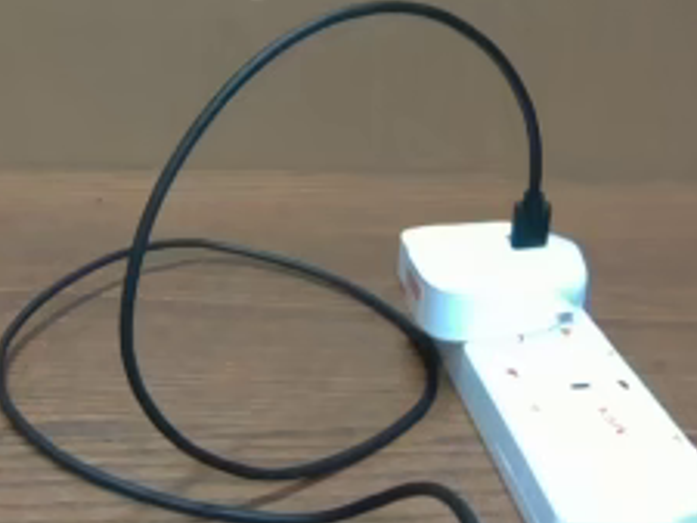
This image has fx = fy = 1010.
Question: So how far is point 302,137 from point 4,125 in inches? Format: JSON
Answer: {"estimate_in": 7.3}

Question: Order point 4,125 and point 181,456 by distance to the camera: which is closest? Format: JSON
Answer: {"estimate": "point 181,456"}

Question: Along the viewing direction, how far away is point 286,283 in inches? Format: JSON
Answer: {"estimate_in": 20.1}

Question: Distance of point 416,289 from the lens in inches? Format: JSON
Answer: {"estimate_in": 17.2}

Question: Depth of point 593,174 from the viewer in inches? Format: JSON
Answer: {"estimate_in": 25.9}

